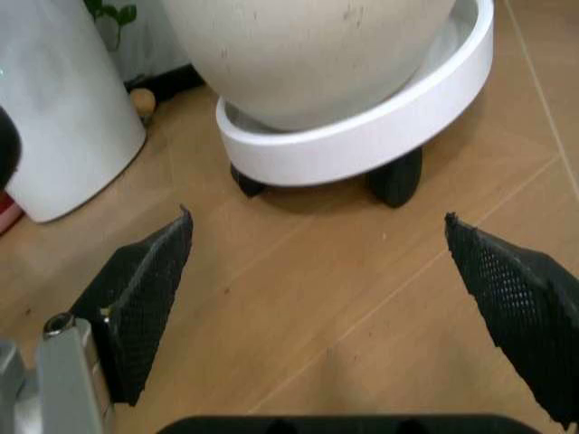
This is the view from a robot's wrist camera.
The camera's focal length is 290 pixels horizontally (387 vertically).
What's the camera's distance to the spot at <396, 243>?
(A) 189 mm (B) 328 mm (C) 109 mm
(B)
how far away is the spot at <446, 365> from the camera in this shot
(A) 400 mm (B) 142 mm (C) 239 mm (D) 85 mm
(C)
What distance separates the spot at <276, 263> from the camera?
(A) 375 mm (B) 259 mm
(A)
